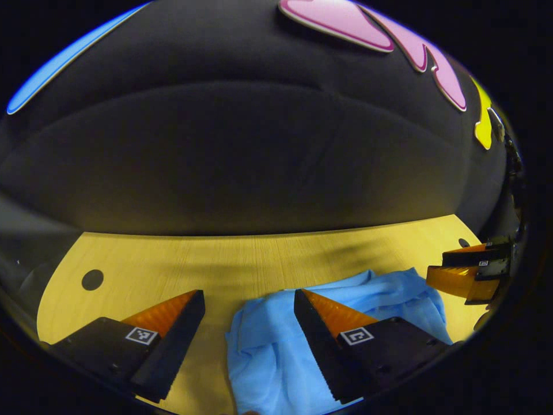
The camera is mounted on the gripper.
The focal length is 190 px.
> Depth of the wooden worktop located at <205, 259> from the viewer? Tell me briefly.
252 mm, roughly.
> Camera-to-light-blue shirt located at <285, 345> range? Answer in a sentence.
I'd say 145 mm.
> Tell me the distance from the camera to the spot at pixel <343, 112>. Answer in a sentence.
It's 141 mm away.
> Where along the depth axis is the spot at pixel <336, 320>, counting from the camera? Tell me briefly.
Close to 92 mm.
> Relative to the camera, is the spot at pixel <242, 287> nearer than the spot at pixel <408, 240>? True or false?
true
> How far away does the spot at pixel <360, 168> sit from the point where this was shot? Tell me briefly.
About 202 mm from the camera.
